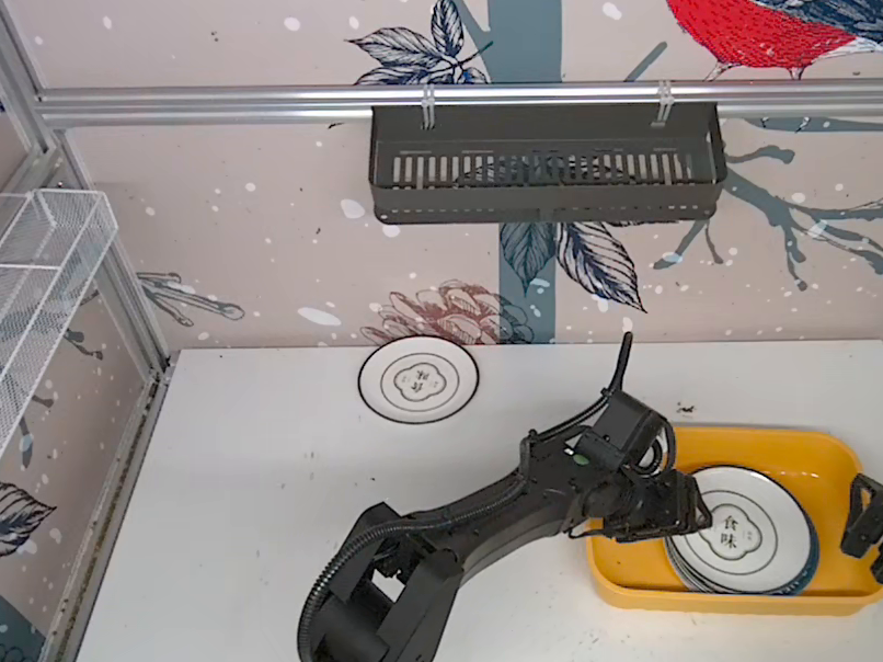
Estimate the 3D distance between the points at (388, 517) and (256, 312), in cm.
71.0
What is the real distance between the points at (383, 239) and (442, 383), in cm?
22.3
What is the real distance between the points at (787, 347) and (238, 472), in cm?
84.0
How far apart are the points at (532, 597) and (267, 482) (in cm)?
39.2
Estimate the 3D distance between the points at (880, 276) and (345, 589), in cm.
95.7
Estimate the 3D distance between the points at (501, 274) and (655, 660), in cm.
57.9
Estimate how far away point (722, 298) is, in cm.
121.0
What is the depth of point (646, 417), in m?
0.793
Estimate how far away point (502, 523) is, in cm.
65.6
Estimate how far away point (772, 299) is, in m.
1.216
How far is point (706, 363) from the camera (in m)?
1.226
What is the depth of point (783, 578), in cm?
93.4
